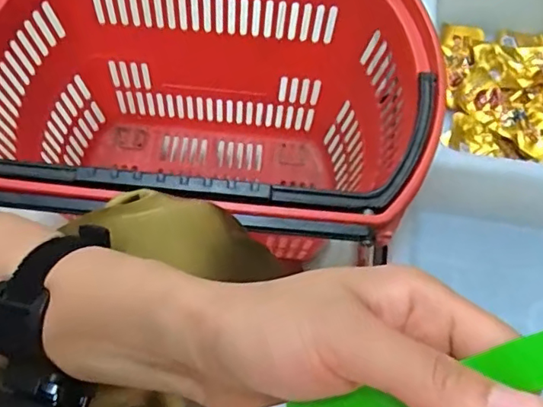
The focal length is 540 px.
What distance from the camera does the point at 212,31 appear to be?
65.2 cm

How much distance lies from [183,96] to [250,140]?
4.87 inches

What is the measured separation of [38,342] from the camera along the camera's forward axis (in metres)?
0.24

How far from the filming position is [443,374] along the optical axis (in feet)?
0.53

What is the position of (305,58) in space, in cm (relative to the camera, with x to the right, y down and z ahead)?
(4.2, -18.6, 68.4)

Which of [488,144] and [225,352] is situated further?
[488,144]

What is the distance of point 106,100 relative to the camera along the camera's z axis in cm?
76.8

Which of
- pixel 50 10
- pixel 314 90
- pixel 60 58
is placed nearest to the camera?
pixel 50 10

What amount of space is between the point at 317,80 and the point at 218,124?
7.00 inches

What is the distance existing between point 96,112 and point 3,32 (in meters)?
0.24

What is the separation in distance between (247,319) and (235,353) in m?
0.01

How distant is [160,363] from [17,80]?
0.49m

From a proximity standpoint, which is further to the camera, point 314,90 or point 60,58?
point 314,90

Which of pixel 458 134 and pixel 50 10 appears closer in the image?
pixel 50 10

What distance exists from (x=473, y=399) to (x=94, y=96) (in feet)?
2.31

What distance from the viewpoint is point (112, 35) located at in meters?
0.67

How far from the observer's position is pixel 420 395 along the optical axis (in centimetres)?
16.1

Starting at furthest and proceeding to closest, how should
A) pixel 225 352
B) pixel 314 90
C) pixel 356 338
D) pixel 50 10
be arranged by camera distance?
pixel 314 90, pixel 50 10, pixel 225 352, pixel 356 338

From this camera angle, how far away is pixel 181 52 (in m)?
0.69

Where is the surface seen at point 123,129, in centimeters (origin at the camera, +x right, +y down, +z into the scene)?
(-23.2, -11.6, 81.5)

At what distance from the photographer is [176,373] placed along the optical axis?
216 millimetres

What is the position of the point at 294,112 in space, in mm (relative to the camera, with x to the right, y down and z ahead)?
(31, -133, 775)

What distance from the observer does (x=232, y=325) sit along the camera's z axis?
0.19 meters
